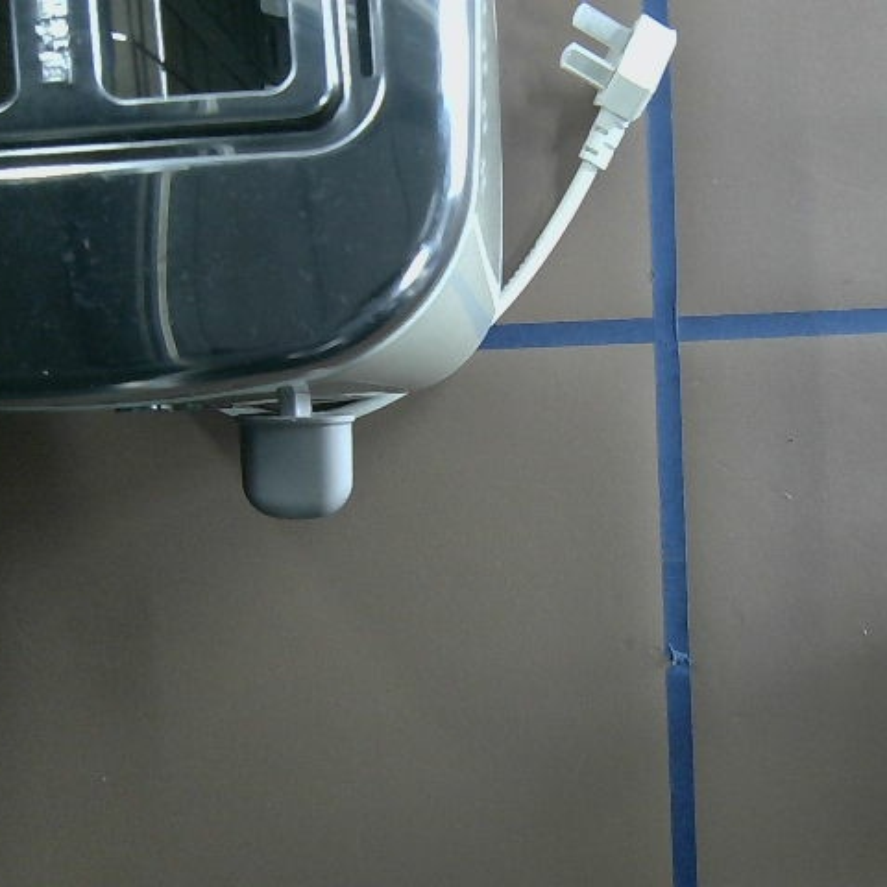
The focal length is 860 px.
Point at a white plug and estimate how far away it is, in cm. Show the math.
Position in the image: (627, 74)
Edges: (563, 66), (648, 102)
Apparent size = √((648 − 563)² + (102 − 66)²) = 92 px
Actual size ≈ 3.4 cm
Distance from the camera = focal length × actual size ÷ apparent size = 860 × 3.4 ÷ 92 = 31.8 cm
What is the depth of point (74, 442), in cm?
34.8
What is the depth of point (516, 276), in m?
0.341
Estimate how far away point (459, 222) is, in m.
0.168
